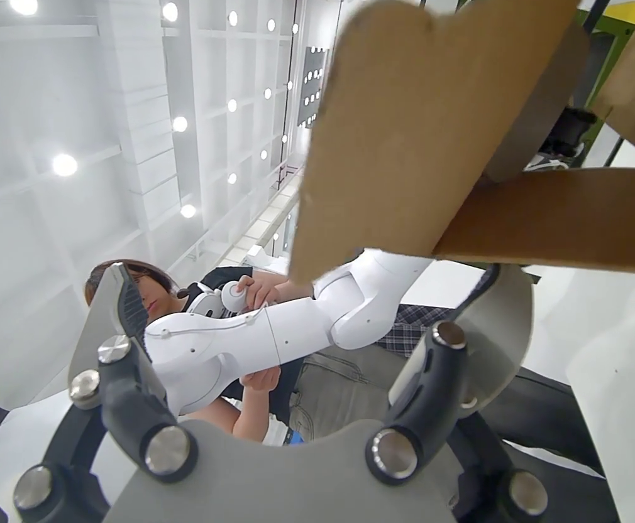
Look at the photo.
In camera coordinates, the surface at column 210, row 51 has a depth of 4.326 meters.
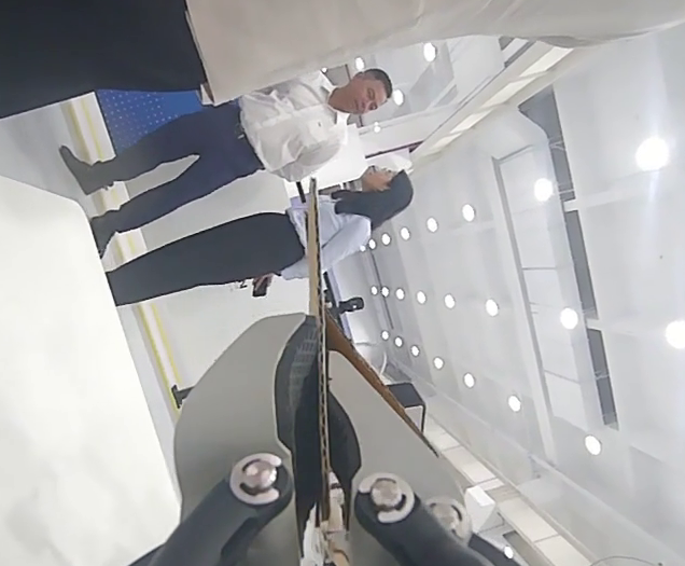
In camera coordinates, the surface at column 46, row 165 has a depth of 2.313 meters.
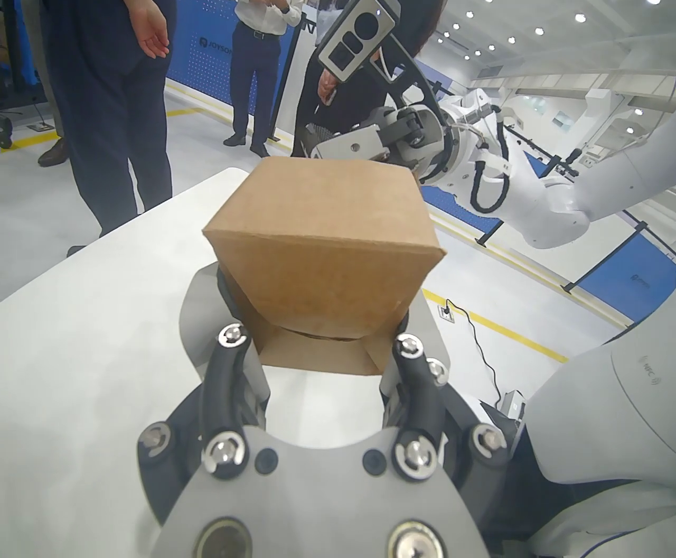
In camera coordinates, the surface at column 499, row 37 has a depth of 4.125 meters.
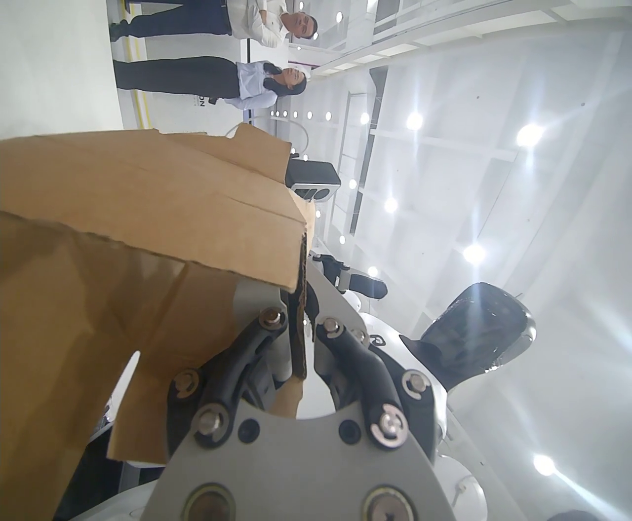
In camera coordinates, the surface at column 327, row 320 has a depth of 0.090 meters.
